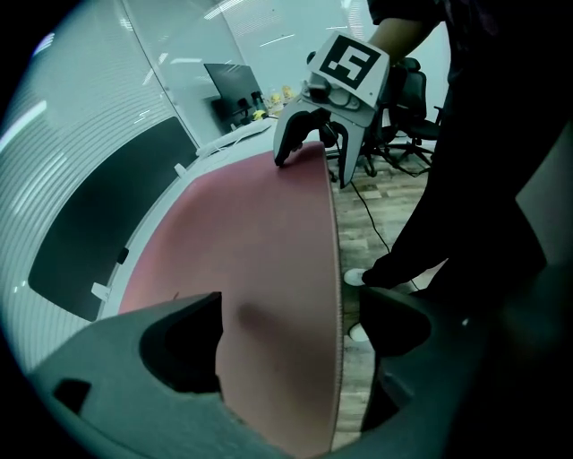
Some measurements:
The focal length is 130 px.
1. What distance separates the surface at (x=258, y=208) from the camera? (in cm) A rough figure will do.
Close to 17 cm.
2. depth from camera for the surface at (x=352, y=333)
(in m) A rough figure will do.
Depth: 0.57 m.
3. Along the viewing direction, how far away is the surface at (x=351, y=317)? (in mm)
I'd say 643 mm.
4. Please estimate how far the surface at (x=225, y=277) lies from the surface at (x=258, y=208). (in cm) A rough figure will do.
Estimated: 9 cm.
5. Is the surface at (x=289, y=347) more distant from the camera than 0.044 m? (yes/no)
Yes.
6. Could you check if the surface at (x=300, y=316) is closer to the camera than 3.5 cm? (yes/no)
No.
